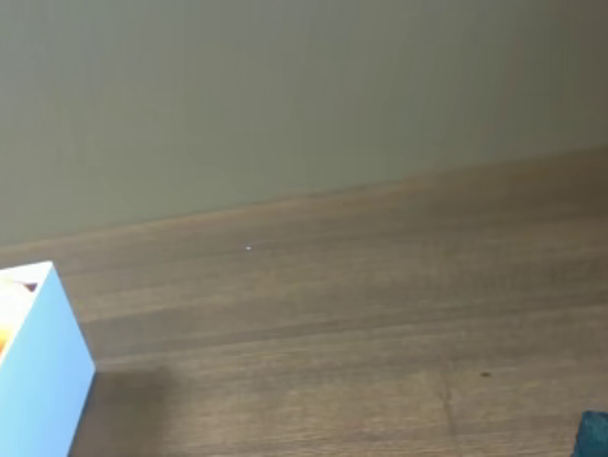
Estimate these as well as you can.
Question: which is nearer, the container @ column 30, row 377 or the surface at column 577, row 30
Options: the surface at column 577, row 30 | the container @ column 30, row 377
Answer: the container @ column 30, row 377

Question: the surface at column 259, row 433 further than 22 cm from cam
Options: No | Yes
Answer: Yes

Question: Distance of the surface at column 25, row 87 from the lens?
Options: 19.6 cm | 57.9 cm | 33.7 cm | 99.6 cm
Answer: 57.9 cm

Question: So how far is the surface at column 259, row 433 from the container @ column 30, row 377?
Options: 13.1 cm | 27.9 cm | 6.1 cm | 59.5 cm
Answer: 13.1 cm

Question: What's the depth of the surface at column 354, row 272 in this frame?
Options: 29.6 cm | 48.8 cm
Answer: 48.8 cm

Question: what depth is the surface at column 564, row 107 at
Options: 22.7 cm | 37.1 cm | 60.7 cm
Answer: 60.7 cm

